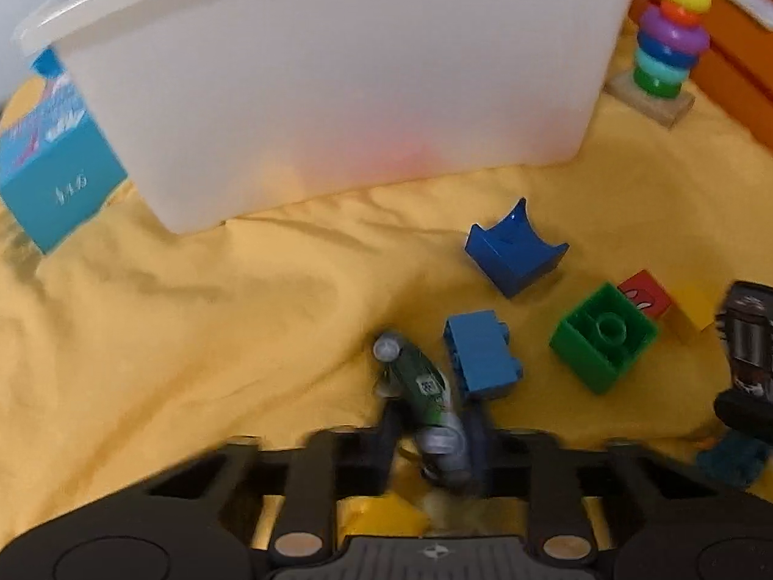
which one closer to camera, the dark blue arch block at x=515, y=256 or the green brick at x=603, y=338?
The green brick is closest.

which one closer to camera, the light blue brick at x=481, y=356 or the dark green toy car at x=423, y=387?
The dark green toy car is closest.

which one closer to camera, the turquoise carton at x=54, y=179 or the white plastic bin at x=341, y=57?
The white plastic bin is closest.

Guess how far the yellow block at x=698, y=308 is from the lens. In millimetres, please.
It's roughly 178 mm from the lens.

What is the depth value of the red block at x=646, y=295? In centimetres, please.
The camera is 17.6 cm from the red block at x=646, y=295.

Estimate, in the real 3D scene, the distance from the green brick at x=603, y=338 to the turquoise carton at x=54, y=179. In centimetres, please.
Somewhere around 30.0 cm.

